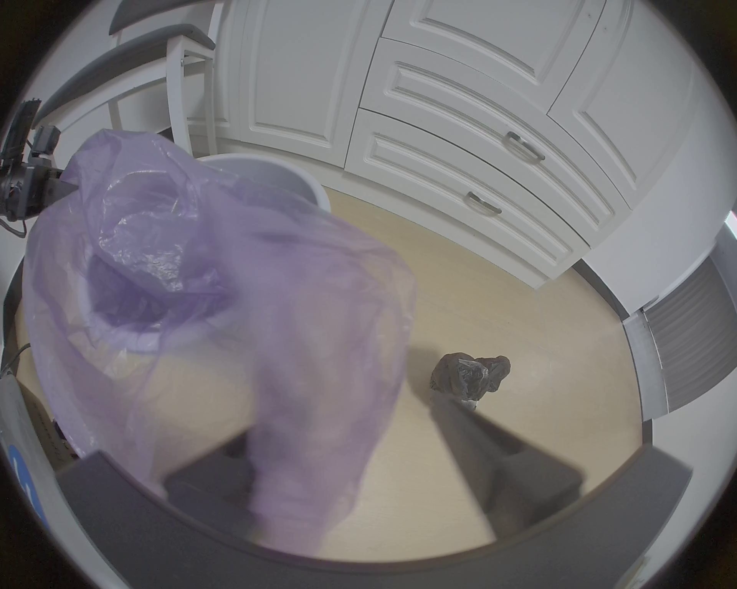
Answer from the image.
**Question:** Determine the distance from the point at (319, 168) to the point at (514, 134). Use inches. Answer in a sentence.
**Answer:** The direct distance between the point at (319, 168) and the point at (514, 134) works out to 21.1 inches.

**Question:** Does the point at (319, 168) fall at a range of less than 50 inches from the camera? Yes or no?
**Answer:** Yes

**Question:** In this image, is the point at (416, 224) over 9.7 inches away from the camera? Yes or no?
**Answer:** Yes

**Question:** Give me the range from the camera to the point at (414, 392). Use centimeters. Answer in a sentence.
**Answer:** The point at (414, 392) is at a depth of 33.0 centimeters.

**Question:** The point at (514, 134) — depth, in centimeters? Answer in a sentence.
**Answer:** The z-distance from the camera to the point at (514, 134) is 30.3 centimeters.

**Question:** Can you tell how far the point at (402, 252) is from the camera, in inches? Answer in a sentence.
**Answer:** In camera coordinates, the point at (402, 252) has a depth of 20.3 inches.

